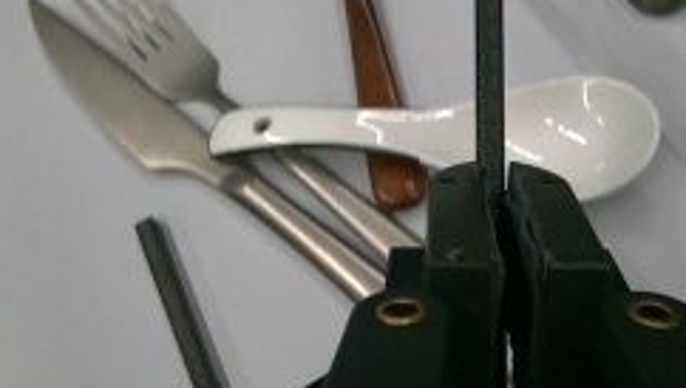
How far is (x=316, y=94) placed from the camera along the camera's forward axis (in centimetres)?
21.0

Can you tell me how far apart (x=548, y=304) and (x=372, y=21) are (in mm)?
159

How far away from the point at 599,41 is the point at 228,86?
0.422 ft

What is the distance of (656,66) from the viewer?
189mm

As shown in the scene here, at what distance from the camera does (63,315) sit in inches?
7.58

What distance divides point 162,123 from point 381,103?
0.238ft

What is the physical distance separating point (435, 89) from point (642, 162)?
7.3 cm

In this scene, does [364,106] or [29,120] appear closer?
[364,106]

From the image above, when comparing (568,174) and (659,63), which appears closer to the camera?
(568,174)

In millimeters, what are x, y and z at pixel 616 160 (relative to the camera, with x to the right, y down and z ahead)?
(76, -9, 162)

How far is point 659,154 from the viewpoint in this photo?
17.6cm

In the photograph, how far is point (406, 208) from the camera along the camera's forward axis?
18.5 cm

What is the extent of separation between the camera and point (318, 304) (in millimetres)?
178

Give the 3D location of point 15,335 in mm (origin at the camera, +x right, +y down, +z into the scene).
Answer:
(-93, 40, 193)

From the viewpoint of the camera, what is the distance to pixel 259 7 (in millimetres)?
234

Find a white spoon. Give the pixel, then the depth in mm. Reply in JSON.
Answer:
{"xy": [568, 128], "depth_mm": 172}

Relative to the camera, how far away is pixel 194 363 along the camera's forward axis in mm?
176
